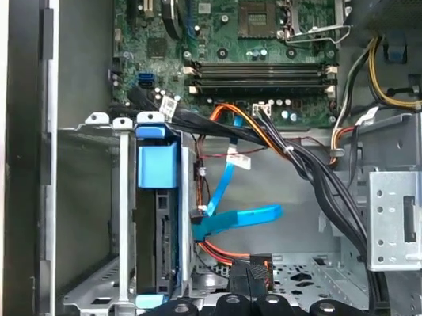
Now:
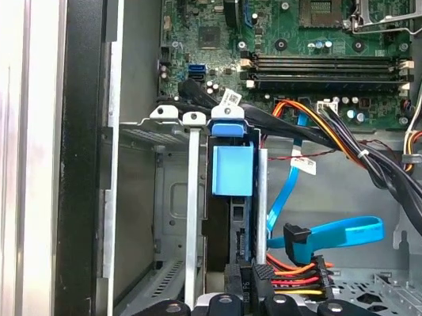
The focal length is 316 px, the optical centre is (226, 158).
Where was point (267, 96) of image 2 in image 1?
[209, 100]
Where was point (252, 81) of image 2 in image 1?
[193, 87]
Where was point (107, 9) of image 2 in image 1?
[43, 32]
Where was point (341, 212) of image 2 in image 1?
[282, 203]
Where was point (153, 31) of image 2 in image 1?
[104, 43]
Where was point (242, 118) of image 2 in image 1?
[163, 122]
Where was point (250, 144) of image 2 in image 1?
[173, 144]
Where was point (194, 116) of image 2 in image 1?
[122, 121]
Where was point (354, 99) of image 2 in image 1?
[287, 101]
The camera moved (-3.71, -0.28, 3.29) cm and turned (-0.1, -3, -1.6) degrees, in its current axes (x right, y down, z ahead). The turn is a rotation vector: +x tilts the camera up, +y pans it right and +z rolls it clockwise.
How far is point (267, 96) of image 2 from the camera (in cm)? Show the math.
Match in image 1: (209, 100)
Lens distortion: small
Without the rotation = (209, 100) rotated by (0.1, 3, 1.6) degrees = (227, 99)
Shift in x = 227 - 267 = -40 px
Pixels from centre = 227 - 226 = 1 px
Depth = (focal length * move right - pixels from centre * move ahead) / shift = (316 * (-3.71) - 1 * 3.29) / (-40) = (-1172.36 - 3.29) / (-40) = -1175.65 / (-40) = 29.4 cm
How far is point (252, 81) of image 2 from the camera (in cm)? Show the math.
Match in image 1: (193, 87)
Lens distortion: small
Without the rotation = (193, 87) rotated by (0.1, 3, 1.6) degrees = (212, 86)
Shift in x = 212 - 252 = -40 px
Pixels from centre = 212 - 226 = -14 px
Depth = (focal length * move right - pixels from centre * move ahead) / shift = (316 * (-3.71) - (-14) * 3.29) / (-40) = (-1172.36 - (-46.06)) / (-40) = -1126.3 / (-40) = 28.2 cm
